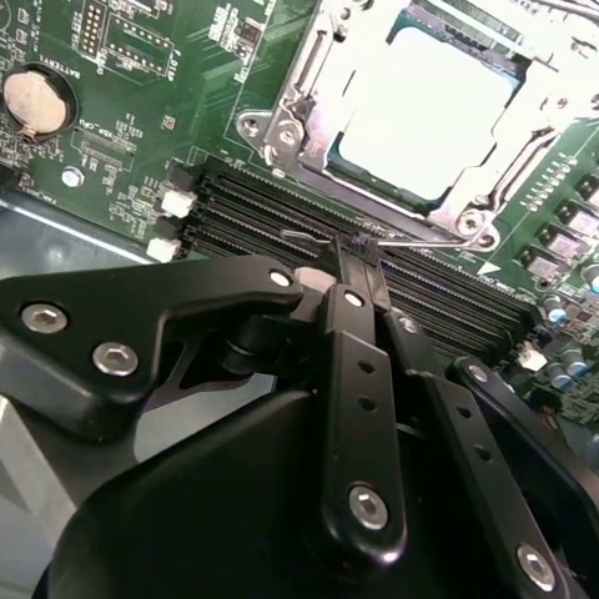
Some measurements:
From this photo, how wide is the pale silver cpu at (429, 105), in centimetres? 4.3 centimetres
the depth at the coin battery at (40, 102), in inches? 6.2 inches
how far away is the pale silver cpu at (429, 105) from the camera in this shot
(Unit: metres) 0.148 metres
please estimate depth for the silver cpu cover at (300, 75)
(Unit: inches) 5.8 inches
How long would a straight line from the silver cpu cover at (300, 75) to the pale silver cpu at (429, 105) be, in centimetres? 4.0 centimetres
